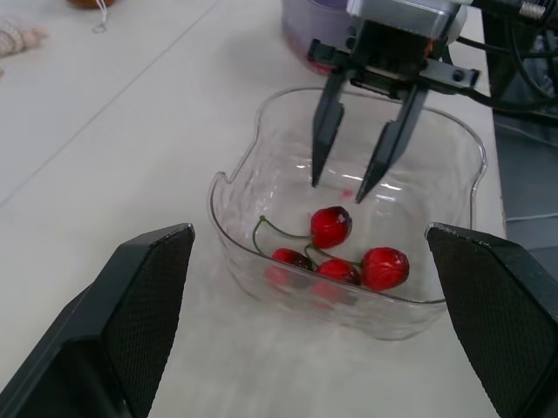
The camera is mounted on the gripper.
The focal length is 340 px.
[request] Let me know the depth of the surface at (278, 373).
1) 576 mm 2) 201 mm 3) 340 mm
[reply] 2
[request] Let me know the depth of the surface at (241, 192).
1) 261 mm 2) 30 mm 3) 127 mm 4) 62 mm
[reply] 1
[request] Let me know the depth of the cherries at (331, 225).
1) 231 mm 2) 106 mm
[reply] 1
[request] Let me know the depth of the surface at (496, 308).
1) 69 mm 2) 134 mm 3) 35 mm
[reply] 1
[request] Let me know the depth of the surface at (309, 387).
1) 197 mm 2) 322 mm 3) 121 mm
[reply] 1
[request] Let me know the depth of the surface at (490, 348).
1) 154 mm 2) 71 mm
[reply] 2
